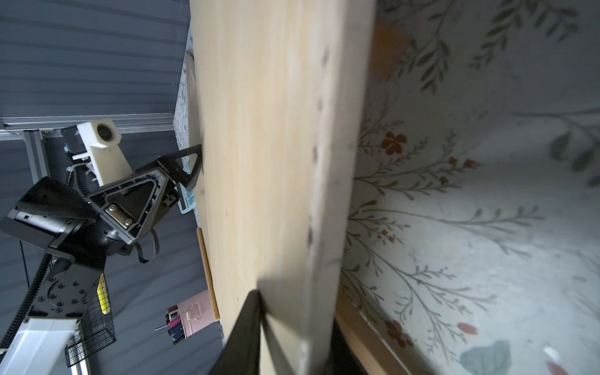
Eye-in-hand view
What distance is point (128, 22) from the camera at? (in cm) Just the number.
40.9
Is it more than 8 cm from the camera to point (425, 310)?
Yes.
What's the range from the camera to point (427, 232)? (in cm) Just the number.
11.9
